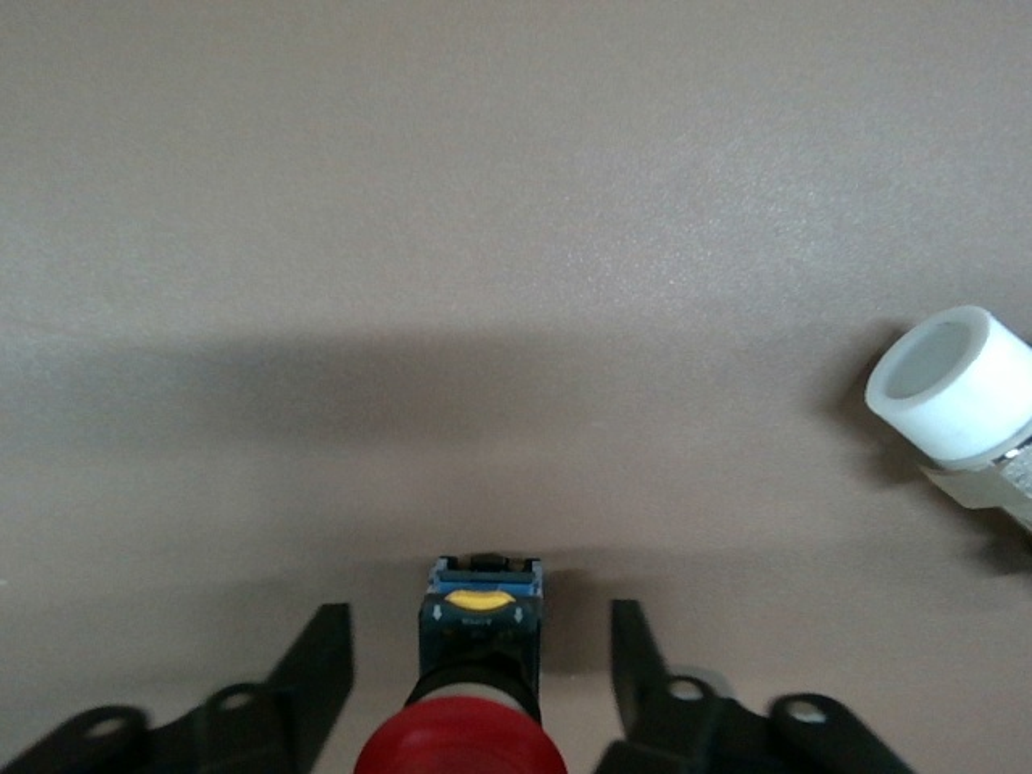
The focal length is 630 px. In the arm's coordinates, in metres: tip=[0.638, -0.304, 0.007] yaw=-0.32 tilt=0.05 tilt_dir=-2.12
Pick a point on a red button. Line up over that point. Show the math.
Red button: pixel (460, 747)
Spot straight below the gripper: (486, 598)
Error right in the picture ≈ 0.001 m
Error up in the picture ≈ 0.013 m (measured parallel to the ground, though from here the point appears below the landing spot)
Picture right, in the arm's axes = (cos(yaw), sin(yaw)) = (cos(-0.32), sin(-0.32)) = (0.949, -0.315)
Picture up, in the arm's axes = (-sin(yaw), cos(yaw)) = (0.315, 0.949)
Move = error right * picture right + error up * picture up = 0.001 * (0.949, -0.315) + 0.013 * (0.315, 0.949) = (0.005, 0.012) m
Goal = tip + move = (0.638, -0.304) + (0.005, 0.012) = (0.643, -0.292) m
Length of the move = sqrt(0.005^2 + 0.012^2) = 0.013 m
Already lined up (within 0.02 m)? 0.013 < 0.02, so yes
